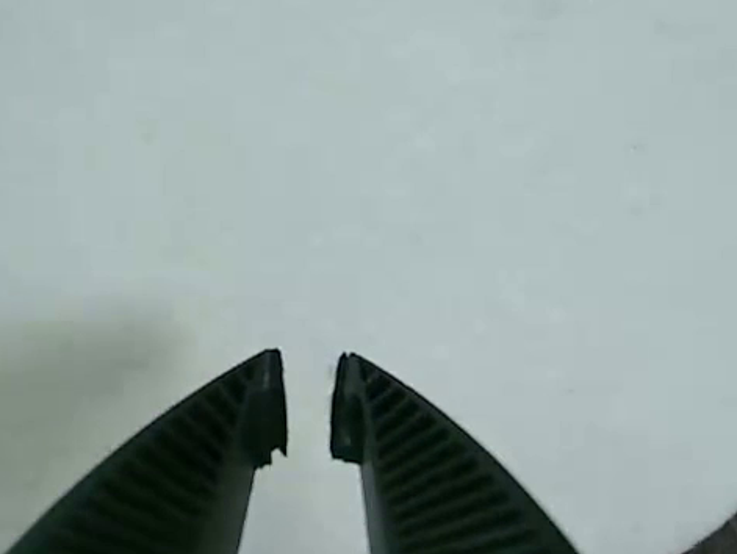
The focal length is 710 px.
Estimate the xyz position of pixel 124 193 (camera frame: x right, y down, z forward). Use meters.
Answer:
(-0.061, -0.021, 0.173)

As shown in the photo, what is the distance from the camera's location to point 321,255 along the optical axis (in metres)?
0.194

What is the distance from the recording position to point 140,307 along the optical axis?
0.581 feet

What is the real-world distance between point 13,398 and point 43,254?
0.118 feet

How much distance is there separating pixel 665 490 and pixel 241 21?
20.1 centimetres

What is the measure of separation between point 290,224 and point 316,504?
7.9 centimetres

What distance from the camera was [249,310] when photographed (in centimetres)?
18.8

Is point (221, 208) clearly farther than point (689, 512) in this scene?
No

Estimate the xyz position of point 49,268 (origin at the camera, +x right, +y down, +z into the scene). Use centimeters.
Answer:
(-7.8, -0.2, 16.8)

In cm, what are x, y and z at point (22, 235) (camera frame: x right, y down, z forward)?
(-8.3, -1.0, 16.6)

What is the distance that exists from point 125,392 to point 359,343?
6.5cm

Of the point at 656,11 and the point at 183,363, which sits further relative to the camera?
the point at 656,11

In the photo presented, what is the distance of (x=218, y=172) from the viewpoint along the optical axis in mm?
182

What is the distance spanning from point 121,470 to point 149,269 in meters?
0.086

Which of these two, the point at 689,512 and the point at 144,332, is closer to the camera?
the point at 144,332

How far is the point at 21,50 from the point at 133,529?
0.404 feet

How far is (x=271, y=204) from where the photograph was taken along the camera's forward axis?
0.188 metres

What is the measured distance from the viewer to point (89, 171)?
170 millimetres

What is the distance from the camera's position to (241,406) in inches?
4.63

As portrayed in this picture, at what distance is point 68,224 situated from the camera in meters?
0.169

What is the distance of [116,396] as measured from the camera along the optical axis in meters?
0.177
